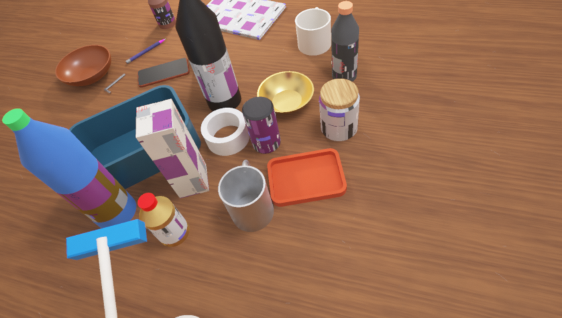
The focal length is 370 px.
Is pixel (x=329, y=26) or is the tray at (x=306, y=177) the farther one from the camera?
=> Pixel (x=329, y=26).
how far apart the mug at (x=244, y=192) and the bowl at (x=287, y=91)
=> About 30.8 centimetres.
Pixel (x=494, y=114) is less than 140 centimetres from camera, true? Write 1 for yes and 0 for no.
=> 1
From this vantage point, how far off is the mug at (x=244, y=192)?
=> About 76.0 centimetres.
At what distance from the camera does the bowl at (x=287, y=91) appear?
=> About 93.1 centimetres.
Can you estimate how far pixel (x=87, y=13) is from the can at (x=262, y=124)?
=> About 93.4 centimetres.
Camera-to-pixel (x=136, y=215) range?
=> About 78.4 centimetres.
